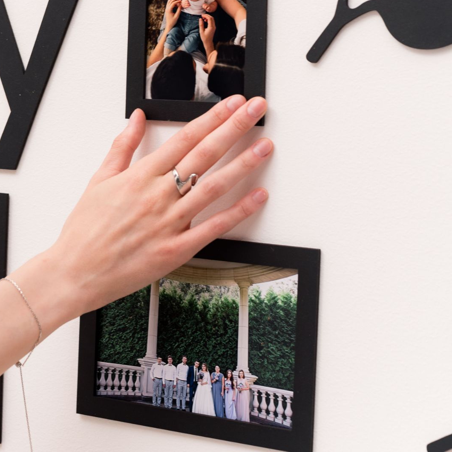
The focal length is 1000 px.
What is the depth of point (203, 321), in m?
0.708
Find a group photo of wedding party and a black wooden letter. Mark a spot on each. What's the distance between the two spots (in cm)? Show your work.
Group photo of wedding party: at (205, 342), depth ≈ 70.8 cm
Black wooden letter: at (7, 48), depth ≈ 74.1 cm
Gap in the image plane ≈ 25.5 cm
Depth gap = 74.1 − 70.8 = 3.3 cm
Straight-line distance = √(gap in the image plane² + depth gap²) = √(25.5² + 3.3²) = 25.7 cm
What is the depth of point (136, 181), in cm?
66.8
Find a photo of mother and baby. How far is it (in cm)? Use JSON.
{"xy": [198, 24], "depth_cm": 70.3}
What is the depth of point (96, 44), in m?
0.727
